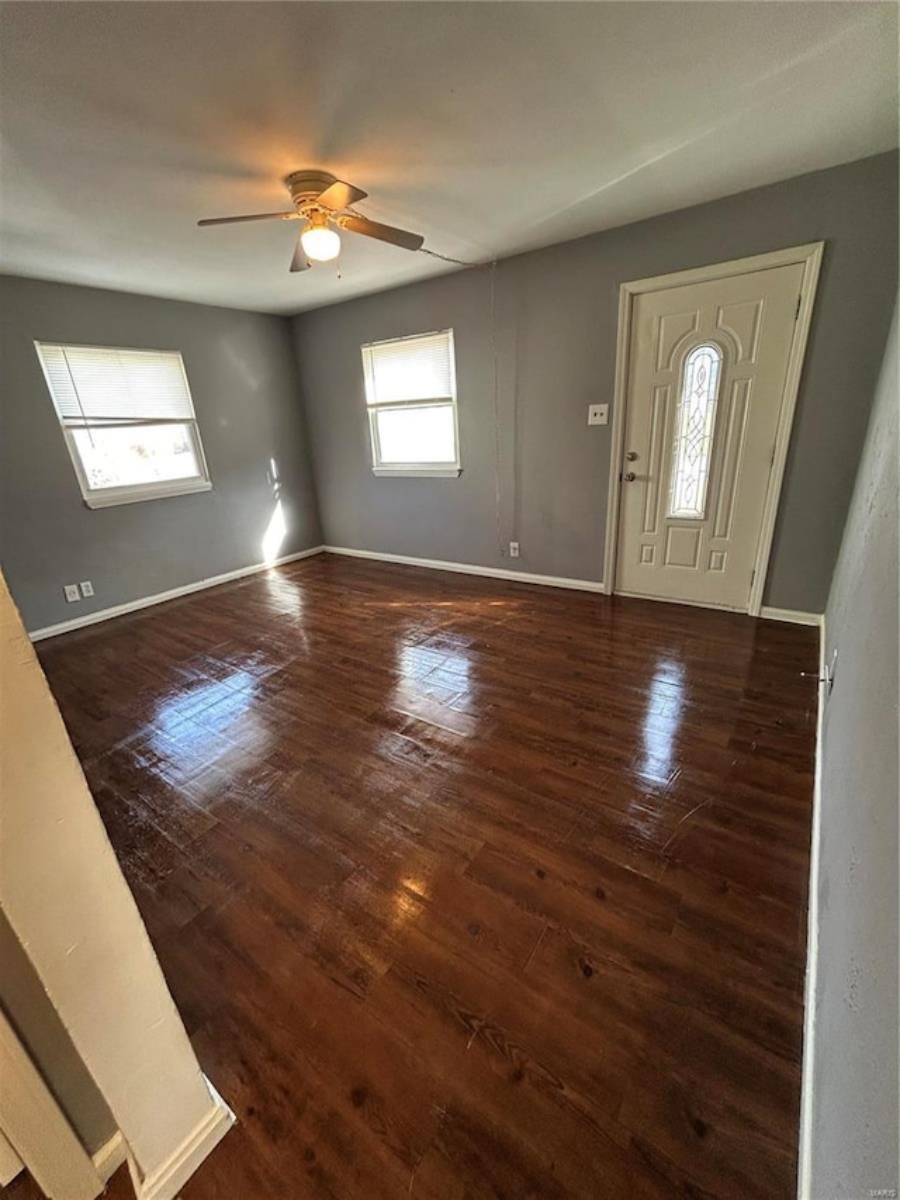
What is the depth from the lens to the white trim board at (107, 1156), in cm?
95.0
